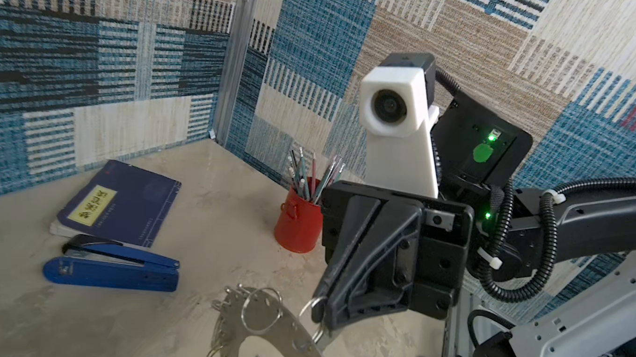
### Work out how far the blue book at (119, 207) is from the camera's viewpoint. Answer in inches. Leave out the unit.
20.8

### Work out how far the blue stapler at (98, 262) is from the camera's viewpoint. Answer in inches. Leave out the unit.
16.4

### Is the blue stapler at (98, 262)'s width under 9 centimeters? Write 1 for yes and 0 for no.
1

